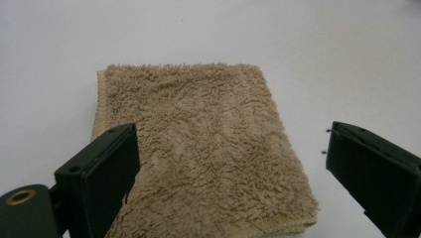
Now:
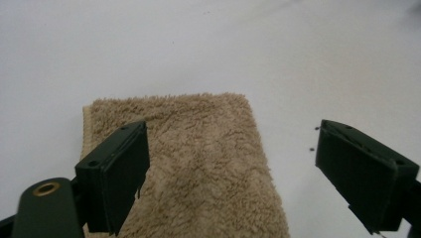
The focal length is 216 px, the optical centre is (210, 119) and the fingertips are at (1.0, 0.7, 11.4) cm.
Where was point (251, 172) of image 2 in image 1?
[270, 136]
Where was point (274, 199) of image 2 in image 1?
[295, 162]
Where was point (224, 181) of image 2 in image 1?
[244, 145]
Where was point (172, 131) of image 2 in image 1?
[187, 98]
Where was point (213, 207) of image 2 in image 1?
[235, 169]
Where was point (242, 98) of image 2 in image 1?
[257, 69]
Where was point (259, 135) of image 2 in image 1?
[275, 104]
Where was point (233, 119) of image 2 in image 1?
[249, 89]
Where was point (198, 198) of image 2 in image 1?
[219, 161]
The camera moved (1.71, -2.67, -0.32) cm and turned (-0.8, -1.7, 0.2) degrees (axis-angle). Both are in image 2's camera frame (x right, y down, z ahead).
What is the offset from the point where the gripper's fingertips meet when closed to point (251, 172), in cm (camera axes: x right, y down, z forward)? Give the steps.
Match in image 1: (270, 136)
Lens distortion: small
Corrected for the turn = (270, 136) rotated by (0.8, 1.7, -0.2) degrees = (277, 133)
Shift in y = 133 - 172 = -39 px
Pixels from centre = 133 - 119 = 14 px
Depth = (focal length · move down - pixels from centre · move ahead) / shift = (216 · (-2.67) - 14 · (-0.32)) / (-39) = (-576.72 - (-4.48)) / (-39) = -572.24 / (-39) = 14.7 cm
Right of the camera = (x - centre x) · depth / focal length = (251 - 210) · 14.7 / 216 = 2.8 cm
Down from the camera = (y - centre y) · depth / focal length = (172 - 119) · 14.7 / 216 = 3.6 cm
From the fingertips = (right, down, depth) - fingertips = (2.8, 3.6, 14.7) - (1.0, 0.7, 11.4) = (1.8, 2.9, 3.3) cm
Between the fingers? no
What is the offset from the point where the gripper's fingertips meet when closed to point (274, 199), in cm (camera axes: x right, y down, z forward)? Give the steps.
Match in image 1: (295, 162)
Lens distortion: small
Corrected for the turn = (295, 162) rotated by (0.8, 1.7, -0.2) degrees = (302, 159)
Shift in y = 159 - 199 = -40 px
Pixels from centre = 159 - 119 = 40 px
Depth = (focal length · move down - pixels from centre · move ahead) / shift = (216 · (-2.67) - 40 · (-0.32)) / (-40) = (-576.72 - (-12.8)) / (-40) = -563.92 / (-40) = 14.1 cm
Right of the camera = (x - centre x) · depth / focal length = (274 - 210) · 14.1 / 216 = 4.2 cm
Down from the camera = (y - centre y) · depth / focal length = (199 - 119) · 14.1 / 216 = 5.2 cm
From the fingertips = (right, down, depth) - fingertips = (4.2, 5.2, 14.1) - (1.0, 0.7, 11.4) = (3.2, 4.5, 2.7) cm
Between the fingers? no
